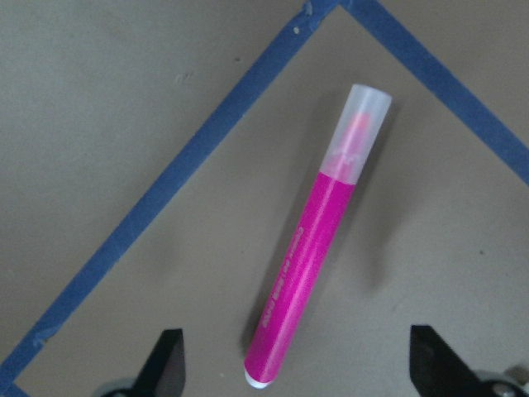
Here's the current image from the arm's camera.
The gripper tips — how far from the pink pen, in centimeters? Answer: Approximately 3.6 cm.
